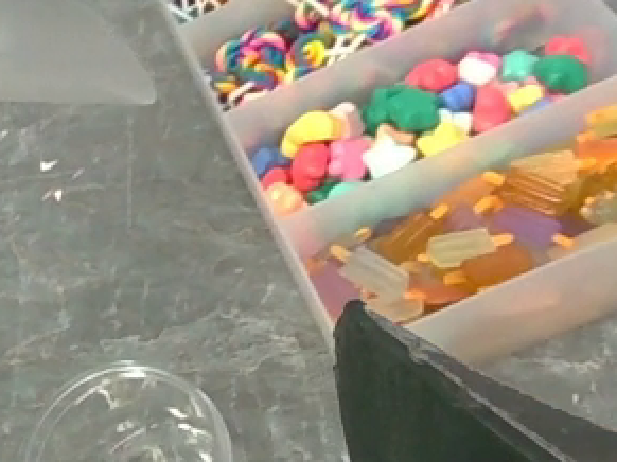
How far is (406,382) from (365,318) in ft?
0.064

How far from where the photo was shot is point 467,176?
1.409ft

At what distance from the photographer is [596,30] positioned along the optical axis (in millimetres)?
450

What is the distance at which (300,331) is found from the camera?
0.436 meters

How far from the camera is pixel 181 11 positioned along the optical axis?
0.527 meters

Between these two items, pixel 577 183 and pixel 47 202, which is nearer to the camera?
pixel 577 183

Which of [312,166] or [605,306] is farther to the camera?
[312,166]

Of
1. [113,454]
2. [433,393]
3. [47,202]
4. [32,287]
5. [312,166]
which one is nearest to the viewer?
[433,393]

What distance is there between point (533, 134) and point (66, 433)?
0.247 m

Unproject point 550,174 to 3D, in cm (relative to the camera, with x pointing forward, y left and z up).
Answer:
(42.4, -9.8, 2.4)

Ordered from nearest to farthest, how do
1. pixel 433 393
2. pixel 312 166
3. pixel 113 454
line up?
pixel 433 393
pixel 113 454
pixel 312 166

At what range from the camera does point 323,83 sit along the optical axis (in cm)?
45.6

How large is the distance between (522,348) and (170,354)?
0.504ft

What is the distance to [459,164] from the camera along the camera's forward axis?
42.2 cm

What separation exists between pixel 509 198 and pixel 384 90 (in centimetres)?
7.9

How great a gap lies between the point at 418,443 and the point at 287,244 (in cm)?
28.3

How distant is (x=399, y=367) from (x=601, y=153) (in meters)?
0.316

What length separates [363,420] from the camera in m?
0.140

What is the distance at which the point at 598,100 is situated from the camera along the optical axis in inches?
16.79

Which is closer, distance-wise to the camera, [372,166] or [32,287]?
[372,166]

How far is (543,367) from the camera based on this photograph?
41.0 cm

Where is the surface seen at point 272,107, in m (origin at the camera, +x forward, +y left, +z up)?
(0.454, 0.019, 0.060)

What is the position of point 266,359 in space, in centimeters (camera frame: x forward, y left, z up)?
(42.9, 2.1, -5.9)
